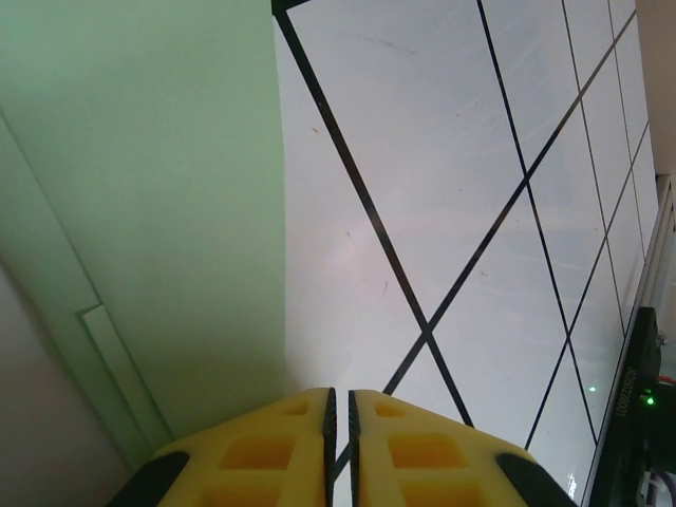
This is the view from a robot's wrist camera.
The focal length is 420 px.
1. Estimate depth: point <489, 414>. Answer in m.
Roughly 0.166 m
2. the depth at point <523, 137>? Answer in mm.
Roughly 187 mm
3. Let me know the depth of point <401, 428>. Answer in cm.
Roughly 7.1 cm
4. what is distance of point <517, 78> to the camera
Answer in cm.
Roughly 18.2 cm
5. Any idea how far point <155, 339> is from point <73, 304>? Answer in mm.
Roughly 15 mm
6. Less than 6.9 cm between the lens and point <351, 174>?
No
